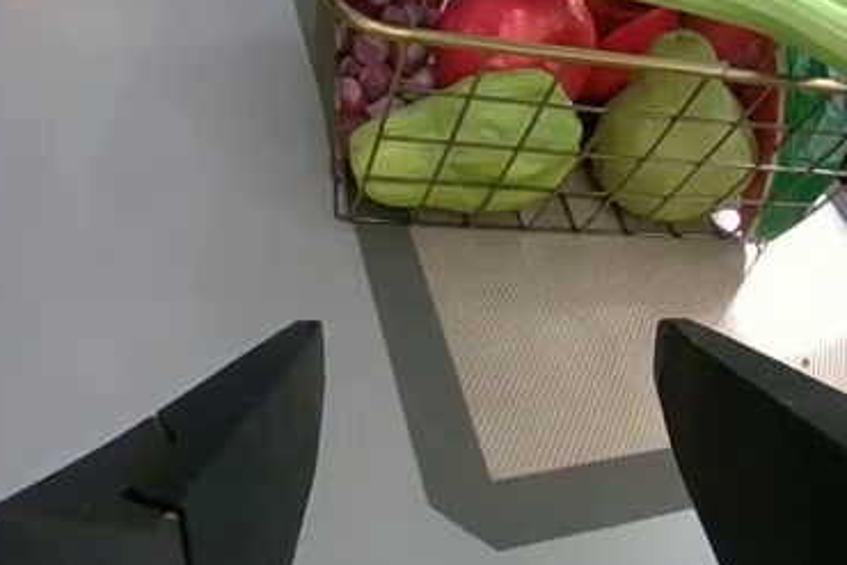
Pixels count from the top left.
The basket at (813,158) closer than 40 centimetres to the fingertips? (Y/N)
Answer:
Y.
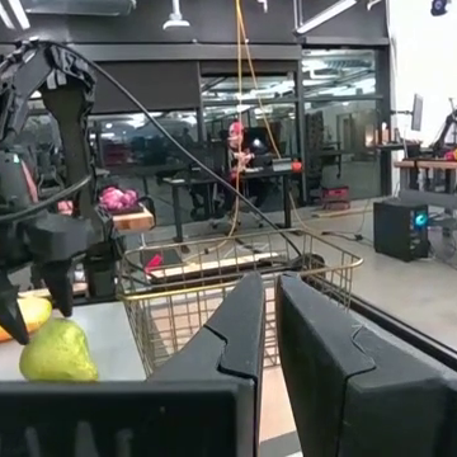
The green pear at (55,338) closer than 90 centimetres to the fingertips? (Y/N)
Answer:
Y.
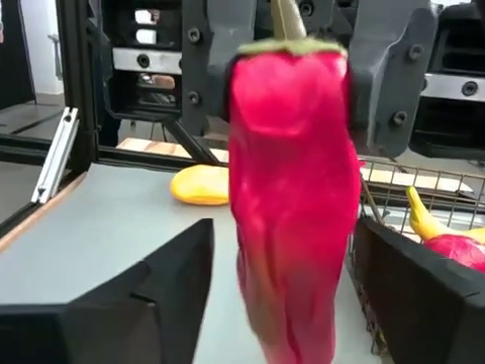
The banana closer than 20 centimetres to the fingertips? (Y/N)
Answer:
N.
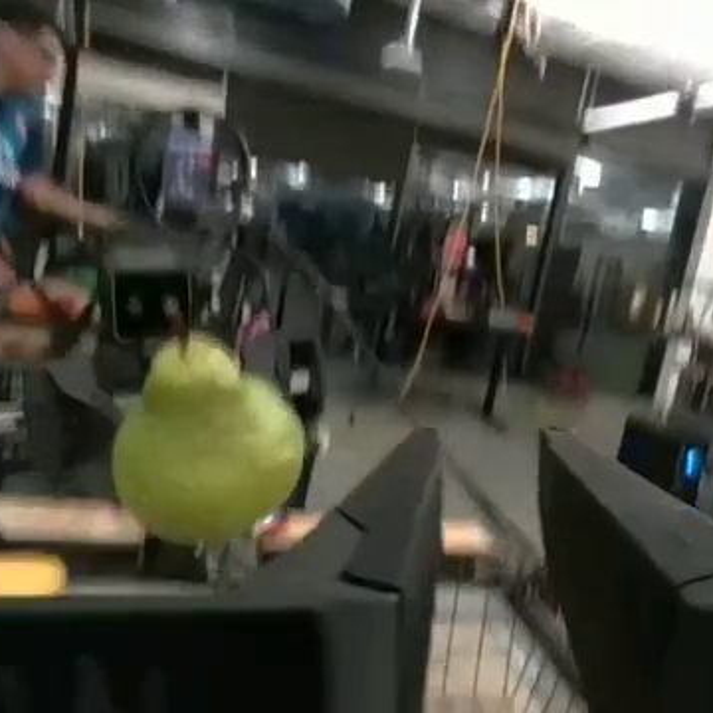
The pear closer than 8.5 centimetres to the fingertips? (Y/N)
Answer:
N.
